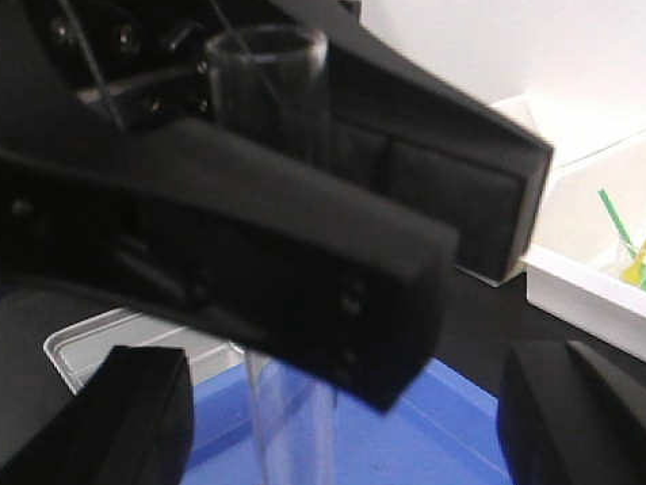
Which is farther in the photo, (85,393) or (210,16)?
(210,16)

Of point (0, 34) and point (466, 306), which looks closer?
point (0, 34)

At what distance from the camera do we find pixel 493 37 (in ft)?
2.555

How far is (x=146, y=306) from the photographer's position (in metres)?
0.091

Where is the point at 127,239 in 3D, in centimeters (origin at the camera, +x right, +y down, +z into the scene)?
(-2.5, 0.0, 8.7)

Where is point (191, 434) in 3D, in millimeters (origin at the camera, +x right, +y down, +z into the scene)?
(-22, 32, 114)

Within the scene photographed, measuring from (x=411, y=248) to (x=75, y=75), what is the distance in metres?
0.076

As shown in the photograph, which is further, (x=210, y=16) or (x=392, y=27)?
(x=392, y=27)

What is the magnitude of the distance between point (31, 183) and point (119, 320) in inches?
19.64

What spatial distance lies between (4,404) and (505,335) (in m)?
0.381

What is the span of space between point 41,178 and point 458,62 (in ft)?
2.645

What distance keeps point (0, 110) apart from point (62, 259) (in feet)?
0.069

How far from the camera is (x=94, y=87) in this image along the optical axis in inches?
4.71

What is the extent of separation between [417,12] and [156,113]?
79.8 cm

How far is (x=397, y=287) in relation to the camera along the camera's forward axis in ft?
0.235

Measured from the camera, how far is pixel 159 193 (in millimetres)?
80

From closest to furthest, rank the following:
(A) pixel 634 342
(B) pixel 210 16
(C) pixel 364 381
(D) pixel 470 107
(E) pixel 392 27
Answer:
(C) pixel 364 381 < (D) pixel 470 107 < (B) pixel 210 16 < (A) pixel 634 342 < (E) pixel 392 27

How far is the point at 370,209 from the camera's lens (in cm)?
7.7

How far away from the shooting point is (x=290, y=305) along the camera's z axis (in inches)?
3.15

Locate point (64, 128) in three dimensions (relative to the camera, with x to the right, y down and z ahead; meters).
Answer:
(-0.033, -0.015, 0.087)

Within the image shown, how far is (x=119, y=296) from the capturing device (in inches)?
3.62

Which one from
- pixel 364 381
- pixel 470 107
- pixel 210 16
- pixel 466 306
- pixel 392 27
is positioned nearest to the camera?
pixel 364 381

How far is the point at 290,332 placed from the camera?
83 millimetres
